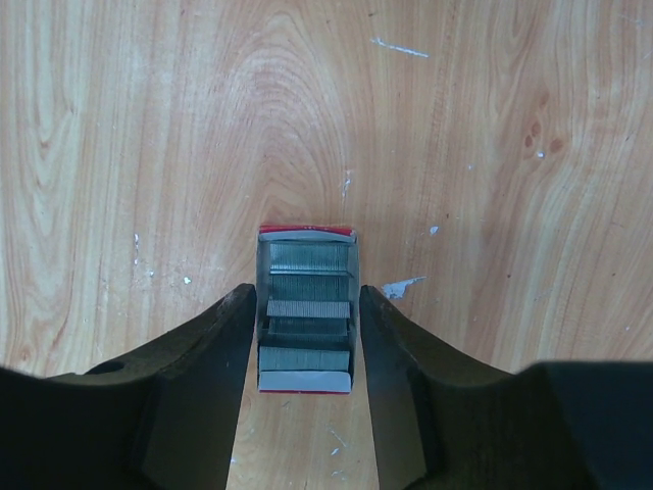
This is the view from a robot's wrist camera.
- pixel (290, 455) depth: 17.6 cm
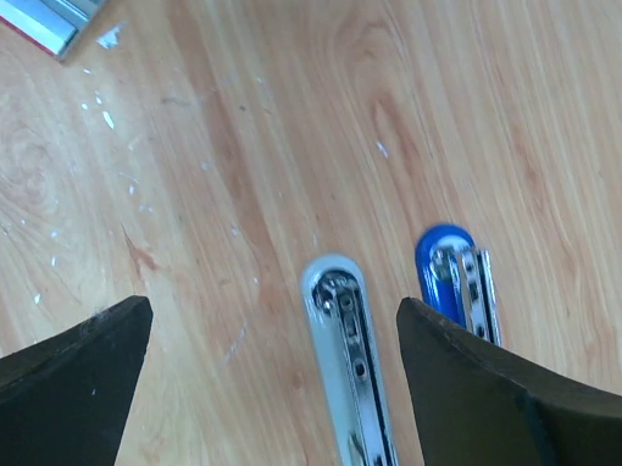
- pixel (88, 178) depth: 24.5 cm
